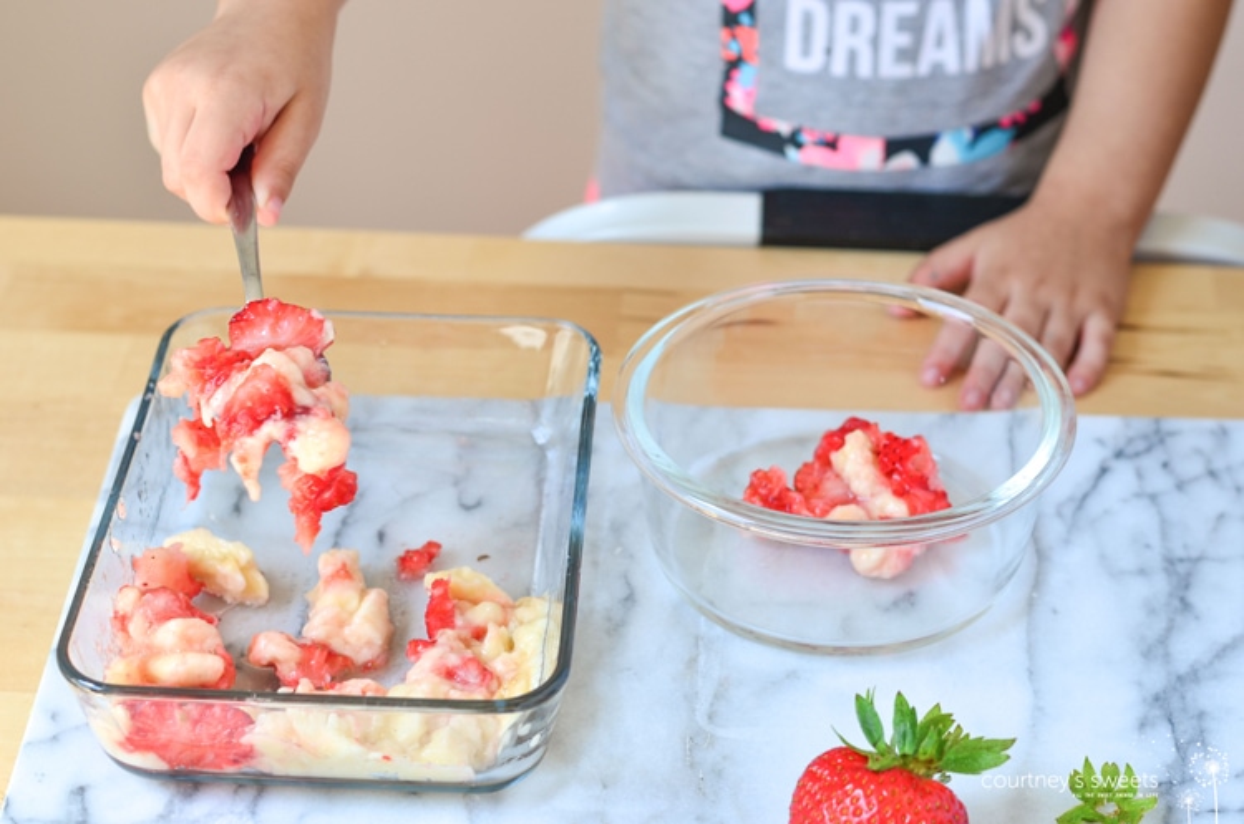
I need the width of the square glass baking dish.
191 mm or so.
How long is the glass bowl rim at x=823, y=528 in actual size?
I'd guess 147 mm.
Please compare the round glass bowl and the glass bowl rim at x=823, y=528 and say which is nearer to the camera.
It looks like the glass bowl rim is nearer.
What distance is there between the square glass baking dish at x=420, y=479 and the round glass bowl at x=780, y=416?
Approximately 132 mm.
What would you say the width of the round glass bowl is?
Approximately 150 mm.
I'm wondering how far the metal spoon at x=246, y=224 is from the glass bowl rim at x=823, y=528.
roughly 208 mm
For this image, determine the depth of the metal spoon.
706 mm, roughly.
